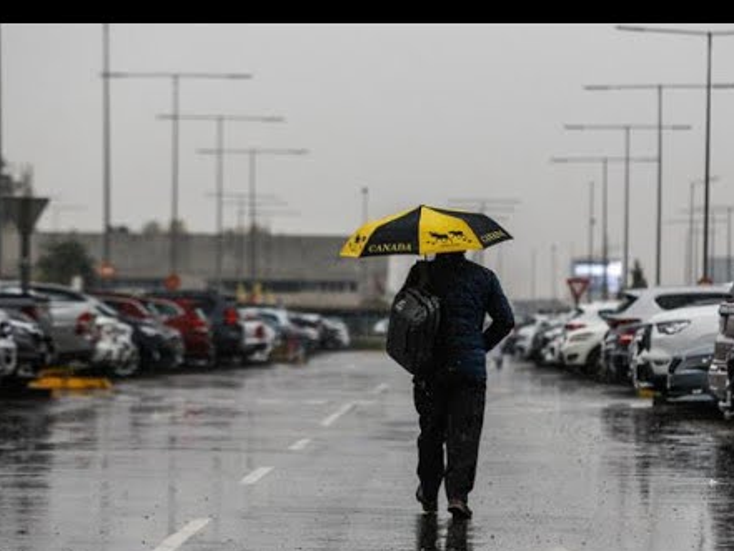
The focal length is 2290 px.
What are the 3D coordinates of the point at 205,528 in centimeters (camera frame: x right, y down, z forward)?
(-97, 153, 1380)

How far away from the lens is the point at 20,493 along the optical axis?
16.1 meters

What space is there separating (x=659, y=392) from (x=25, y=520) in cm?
1663

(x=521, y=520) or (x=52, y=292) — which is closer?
(x=521, y=520)

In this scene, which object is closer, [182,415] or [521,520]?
[521,520]

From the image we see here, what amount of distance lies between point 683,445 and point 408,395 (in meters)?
11.9

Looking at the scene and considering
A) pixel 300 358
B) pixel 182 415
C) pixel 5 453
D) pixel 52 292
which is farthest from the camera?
pixel 300 358

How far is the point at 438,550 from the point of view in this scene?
12.7m

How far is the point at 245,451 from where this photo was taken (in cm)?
2047

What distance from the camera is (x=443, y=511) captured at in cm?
1490

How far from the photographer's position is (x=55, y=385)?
3488 centimetres

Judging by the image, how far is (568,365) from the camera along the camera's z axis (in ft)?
154

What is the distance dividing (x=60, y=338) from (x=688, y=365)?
11.5 metres

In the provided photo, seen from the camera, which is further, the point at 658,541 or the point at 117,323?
the point at 117,323

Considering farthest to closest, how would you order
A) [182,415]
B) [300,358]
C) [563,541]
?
[300,358]
[182,415]
[563,541]

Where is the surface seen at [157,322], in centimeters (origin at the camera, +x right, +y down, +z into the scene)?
(-393, 87, 4288)

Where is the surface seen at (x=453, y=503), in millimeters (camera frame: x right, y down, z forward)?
(544, 1435, 14348)

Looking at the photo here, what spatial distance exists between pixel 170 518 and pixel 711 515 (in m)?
3.50

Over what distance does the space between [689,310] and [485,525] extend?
584 inches

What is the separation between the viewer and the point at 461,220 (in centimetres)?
1448

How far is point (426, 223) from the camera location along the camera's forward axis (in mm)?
14411

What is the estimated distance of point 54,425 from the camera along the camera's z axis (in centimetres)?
2462

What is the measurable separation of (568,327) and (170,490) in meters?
30.2
